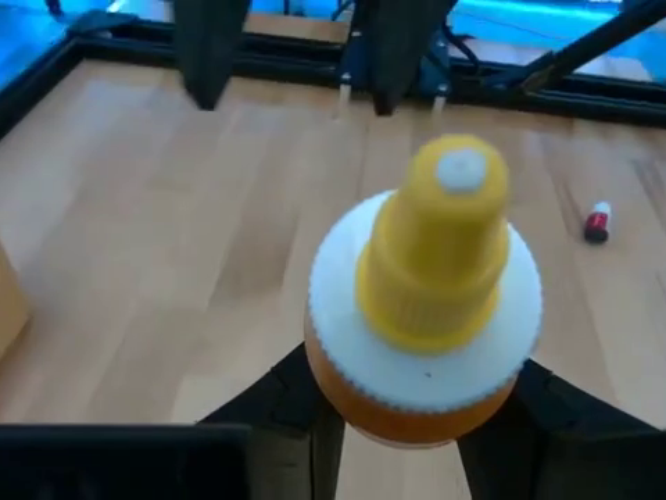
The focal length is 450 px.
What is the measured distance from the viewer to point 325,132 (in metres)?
0.461

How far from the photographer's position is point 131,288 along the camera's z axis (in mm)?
326

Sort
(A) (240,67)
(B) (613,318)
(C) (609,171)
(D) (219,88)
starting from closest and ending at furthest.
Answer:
(D) (219,88) → (B) (613,318) → (C) (609,171) → (A) (240,67)

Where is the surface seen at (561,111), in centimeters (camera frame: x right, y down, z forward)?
(26.1, -15.8, 49.9)

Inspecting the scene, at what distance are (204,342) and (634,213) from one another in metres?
0.394

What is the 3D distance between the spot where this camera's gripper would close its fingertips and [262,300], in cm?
22.6

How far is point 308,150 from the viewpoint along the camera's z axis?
17.29 inches

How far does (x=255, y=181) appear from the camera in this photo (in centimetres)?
40.6

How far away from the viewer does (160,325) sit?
0.308 metres

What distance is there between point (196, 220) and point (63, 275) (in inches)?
4.02

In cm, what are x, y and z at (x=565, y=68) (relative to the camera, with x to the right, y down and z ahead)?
(24.7, -19.3, 46.4)

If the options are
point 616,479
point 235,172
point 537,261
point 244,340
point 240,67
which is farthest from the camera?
point 240,67

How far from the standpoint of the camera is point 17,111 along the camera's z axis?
0.441 meters

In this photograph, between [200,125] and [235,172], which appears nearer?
[235,172]

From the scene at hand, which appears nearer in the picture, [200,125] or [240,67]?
[200,125]

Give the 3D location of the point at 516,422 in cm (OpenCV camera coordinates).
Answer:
(2.7, 2.5, 6.3)

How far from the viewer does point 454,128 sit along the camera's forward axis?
476 mm

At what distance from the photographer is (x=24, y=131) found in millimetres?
436

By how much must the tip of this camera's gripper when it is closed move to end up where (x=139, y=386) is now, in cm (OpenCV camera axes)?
(-13.4, 6.4, 17.0)

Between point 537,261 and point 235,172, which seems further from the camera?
point 235,172

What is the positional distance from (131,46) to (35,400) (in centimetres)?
40.6

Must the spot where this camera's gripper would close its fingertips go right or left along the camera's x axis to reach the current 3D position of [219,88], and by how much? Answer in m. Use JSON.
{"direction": "left", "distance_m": 0.044}

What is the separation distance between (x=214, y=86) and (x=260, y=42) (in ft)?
1.590

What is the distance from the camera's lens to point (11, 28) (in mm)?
2360

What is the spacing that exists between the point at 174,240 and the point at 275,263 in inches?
3.23

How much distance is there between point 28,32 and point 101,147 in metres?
2.533

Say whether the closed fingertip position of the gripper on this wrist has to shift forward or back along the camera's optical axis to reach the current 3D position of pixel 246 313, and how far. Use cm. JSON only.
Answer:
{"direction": "forward", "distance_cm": 20.8}
